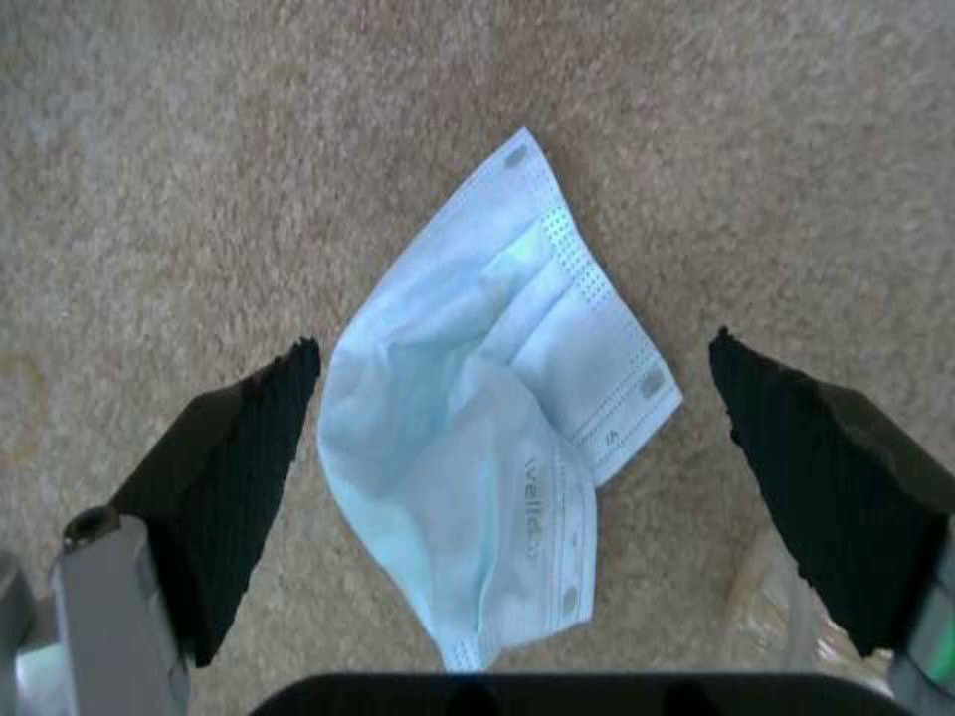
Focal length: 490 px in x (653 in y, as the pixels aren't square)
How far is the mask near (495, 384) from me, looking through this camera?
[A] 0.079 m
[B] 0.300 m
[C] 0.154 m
C
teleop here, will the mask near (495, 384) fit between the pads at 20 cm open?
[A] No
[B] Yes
B
